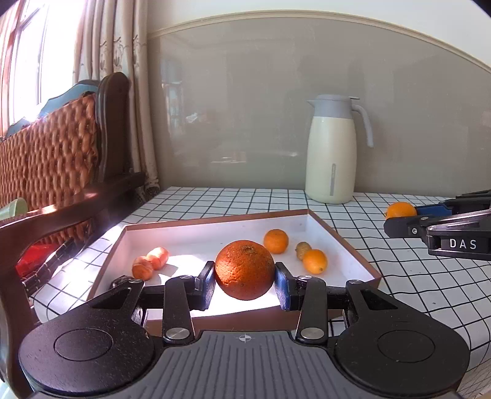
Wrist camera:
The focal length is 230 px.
(1) Would pushing the brownish fruit located at x=244, y=265 to the left, as seen from the camera, move it toward the cream thermos jug?
Solution: No.
(2) Consider two statements: the brownish fruit located at x=244, y=265 is to the right of the cream thermos jug, and the brownish fruit located at x=244, y=265 is to the left of the cream thermos jug. Which statement holds, the first claim or the second claim?
Solution: The second claim.
(3) With a gradient filter shading the upper part of the frame, which of the cream thermos jug or the brownish fruit located at x=244, y=265 receives heavier shading?
Solution: The cream thermos jug.
(4) If you rotated this photo by 180 degrees, would the cream thermos jug be the higher of the two, compared with the brownish fruit located at x=244, y=265?
Solution: No.
